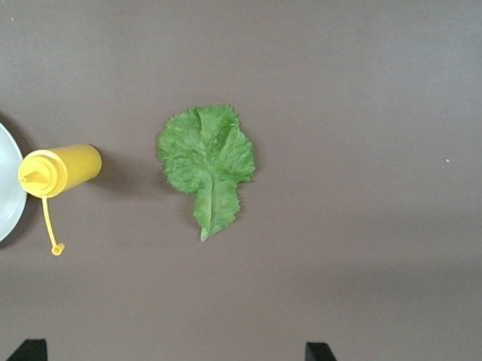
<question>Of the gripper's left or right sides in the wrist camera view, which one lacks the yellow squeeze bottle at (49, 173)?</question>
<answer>right</answer>
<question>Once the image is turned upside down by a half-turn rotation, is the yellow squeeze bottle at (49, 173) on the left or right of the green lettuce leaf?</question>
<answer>right</answer>
